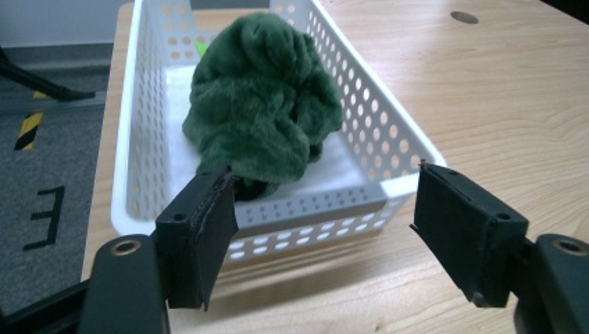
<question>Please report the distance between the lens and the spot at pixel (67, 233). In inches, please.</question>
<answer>32.2 in</answer>
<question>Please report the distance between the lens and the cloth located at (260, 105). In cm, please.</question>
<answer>20.4 cm</answer>
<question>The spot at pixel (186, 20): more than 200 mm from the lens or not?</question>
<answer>yes</answer>
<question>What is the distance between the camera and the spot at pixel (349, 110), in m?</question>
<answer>0.261 m</answer>
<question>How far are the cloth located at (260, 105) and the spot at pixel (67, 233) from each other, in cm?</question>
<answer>88.6 cm</answer>
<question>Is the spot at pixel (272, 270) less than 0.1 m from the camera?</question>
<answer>no</answer>
